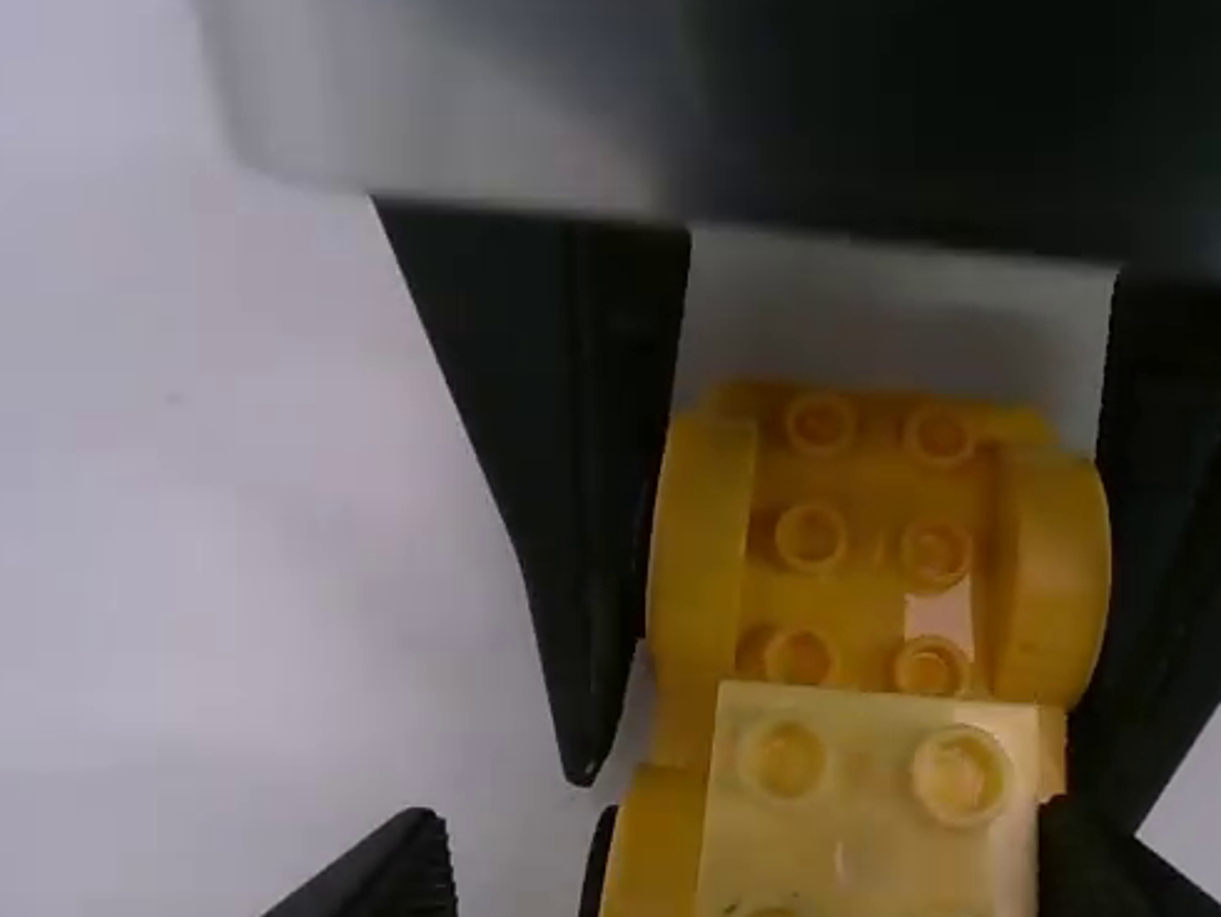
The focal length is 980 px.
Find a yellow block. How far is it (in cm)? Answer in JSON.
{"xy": [868, 865], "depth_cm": 9.5}
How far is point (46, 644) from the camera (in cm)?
14.2
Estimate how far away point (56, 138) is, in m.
0.17
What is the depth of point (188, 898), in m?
0.13
